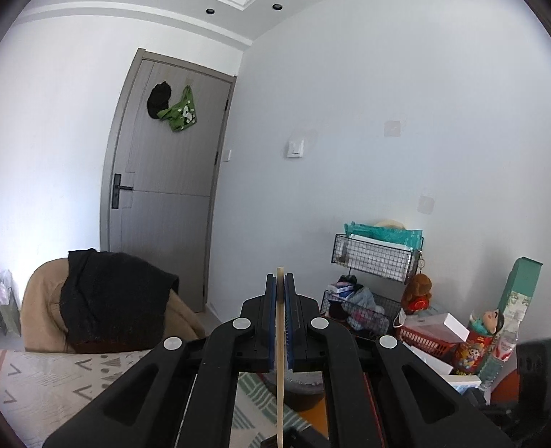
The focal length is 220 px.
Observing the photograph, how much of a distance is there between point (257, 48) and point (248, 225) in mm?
1415

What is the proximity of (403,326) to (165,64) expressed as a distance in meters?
1.987

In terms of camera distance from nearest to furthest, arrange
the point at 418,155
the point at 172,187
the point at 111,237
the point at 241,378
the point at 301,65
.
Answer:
the point at 241,378, the point at 418,155, the point at 301,65, the point at 111,237, the point at 172,187

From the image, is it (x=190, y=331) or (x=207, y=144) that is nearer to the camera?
(x=190, y=331)

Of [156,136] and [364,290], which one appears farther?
[156,136]

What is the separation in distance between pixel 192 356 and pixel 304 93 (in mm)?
1194

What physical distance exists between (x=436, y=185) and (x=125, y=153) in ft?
5.508

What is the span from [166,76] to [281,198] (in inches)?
49.75

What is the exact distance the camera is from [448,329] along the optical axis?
0.349 meters

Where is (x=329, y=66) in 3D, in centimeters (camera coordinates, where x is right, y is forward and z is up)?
(26.2, 87.2, 77.4)

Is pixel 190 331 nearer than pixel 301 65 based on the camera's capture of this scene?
Yes

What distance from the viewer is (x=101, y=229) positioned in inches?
45.84

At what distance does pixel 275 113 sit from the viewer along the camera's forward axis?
46.23 inches

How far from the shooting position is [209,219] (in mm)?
1718

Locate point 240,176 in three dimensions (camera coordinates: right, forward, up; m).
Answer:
(-0.231, 1.421, 0.313)

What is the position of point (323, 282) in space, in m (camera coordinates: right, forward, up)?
(0.202, 0.906, -0.248)

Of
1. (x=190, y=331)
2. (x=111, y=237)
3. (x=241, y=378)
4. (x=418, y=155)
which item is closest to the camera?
(x=241, y=378)

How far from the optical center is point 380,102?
0.697 m

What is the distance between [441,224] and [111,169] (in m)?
1.748

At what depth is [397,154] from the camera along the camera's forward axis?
26.11 inches

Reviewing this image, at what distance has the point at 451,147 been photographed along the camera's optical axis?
1.670 feet

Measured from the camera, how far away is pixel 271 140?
3.891 feet

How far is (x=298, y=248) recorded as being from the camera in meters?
1.023
